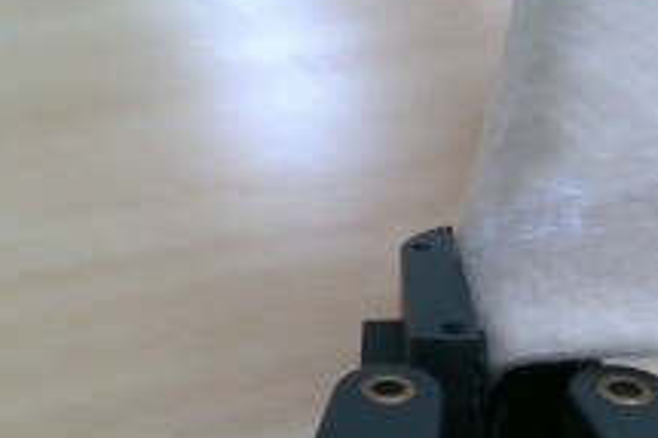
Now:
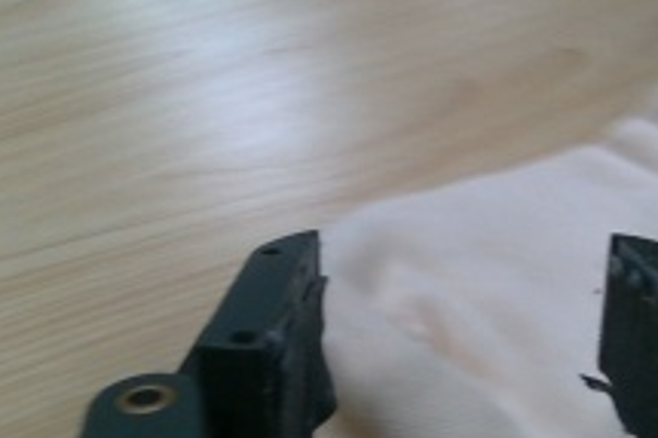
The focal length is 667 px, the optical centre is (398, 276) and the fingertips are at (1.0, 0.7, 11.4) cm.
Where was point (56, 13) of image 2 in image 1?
[106, 9]
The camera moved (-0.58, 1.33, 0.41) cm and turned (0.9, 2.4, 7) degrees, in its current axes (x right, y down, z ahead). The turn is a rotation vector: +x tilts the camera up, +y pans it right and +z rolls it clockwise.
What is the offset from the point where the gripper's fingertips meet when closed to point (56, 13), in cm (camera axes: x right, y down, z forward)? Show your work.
Same point in image 1: (106, 9)
Lens distortion: small
Without the rotation = (106, 9) rotated by (-0.9, -2.4, -7) degrees = (43, 55)
Disparity in y = 55 - 13 = 42 px
Pixels from centre = 55 - 276 = -221 px
Depth = (focal length * move down - pixels from centre * move ahead) / disparity = (667 * 1.33 - (-221) * 0.41) / 42 = (887.11 - (-90.61)) / 42 = 977.72 / 42 = 23.3 cm
Right of the camera ~ -12.1 cm
Down from the camera ~ -9.3 cm
Offset = (right, down, depth) - fingertips = (-12.1, -9.3, 23.3) - (1.0, 0.7, 11.4) = (-13.1, -10.0, 11.9) cm
Between the fingers? no
